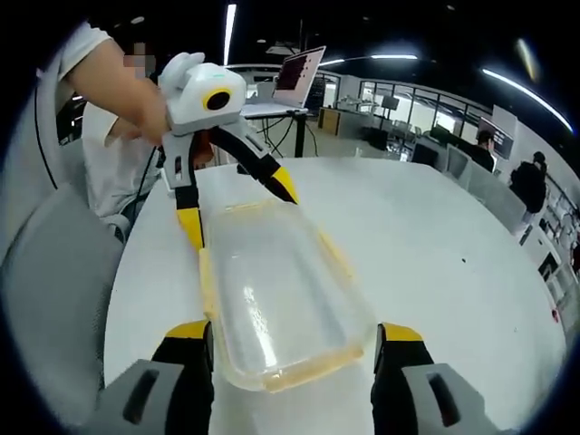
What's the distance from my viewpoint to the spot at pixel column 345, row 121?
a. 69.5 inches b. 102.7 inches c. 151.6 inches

c

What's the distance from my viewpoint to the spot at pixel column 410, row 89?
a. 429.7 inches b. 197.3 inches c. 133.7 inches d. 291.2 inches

c

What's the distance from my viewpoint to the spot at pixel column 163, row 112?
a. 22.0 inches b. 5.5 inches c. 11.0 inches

b

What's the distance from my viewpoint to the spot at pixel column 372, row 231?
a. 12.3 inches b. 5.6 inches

a

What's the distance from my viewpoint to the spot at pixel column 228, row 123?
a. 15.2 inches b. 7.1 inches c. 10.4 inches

b

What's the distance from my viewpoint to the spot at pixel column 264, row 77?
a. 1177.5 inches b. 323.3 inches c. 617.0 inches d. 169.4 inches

d

